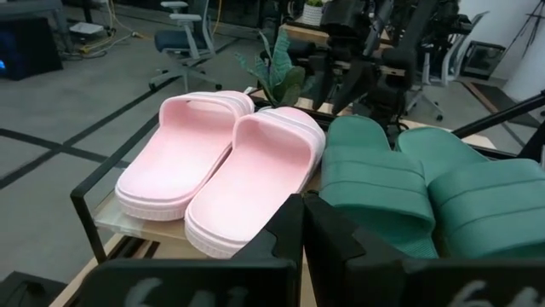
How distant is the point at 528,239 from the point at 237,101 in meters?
0.302

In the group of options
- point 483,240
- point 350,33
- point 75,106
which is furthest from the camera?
point 75,106

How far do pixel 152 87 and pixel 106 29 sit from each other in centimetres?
174.9

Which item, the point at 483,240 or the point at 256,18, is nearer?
the point at 483,240

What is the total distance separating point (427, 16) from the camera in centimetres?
59.3

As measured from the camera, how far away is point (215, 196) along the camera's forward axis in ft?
0.812

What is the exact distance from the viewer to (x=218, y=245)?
215 mm

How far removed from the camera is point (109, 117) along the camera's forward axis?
2146mm

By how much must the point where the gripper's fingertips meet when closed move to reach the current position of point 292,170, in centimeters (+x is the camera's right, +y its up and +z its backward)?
(0.8, 0.4, -17.9)

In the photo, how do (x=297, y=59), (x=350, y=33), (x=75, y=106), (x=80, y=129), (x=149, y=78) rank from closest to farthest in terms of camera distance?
(x=350, y=33)
(x=297, y=59)
(x=80, y=129)
(x=75, y=106)
(x=149, y=78)

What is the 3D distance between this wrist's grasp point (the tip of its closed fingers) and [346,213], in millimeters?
149

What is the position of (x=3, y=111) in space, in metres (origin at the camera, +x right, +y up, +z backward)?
(-2.021, 0.337, -2.035)

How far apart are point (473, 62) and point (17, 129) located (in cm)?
597.7

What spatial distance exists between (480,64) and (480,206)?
5673 millimetres

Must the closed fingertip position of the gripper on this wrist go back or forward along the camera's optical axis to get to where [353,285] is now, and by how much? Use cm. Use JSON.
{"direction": "back", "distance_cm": 5.4}

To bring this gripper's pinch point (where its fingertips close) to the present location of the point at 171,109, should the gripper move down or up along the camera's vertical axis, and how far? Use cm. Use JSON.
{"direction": "up", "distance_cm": 7.2}

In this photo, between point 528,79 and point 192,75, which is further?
point 528,79

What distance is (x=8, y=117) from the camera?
198.3 centimetres

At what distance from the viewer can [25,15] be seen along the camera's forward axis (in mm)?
2531

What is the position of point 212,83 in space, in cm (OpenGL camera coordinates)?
(-66.8, 78.0, -293.3)

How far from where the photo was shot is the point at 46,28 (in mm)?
2561

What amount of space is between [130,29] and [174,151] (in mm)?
4525

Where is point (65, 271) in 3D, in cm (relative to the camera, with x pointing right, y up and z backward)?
(-88.2, -48.2, -114.4)

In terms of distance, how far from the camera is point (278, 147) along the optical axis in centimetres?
30.7

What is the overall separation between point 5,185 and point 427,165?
6.566 ft

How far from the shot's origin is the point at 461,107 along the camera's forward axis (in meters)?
3.462

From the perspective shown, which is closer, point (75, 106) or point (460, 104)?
point (75, 106)
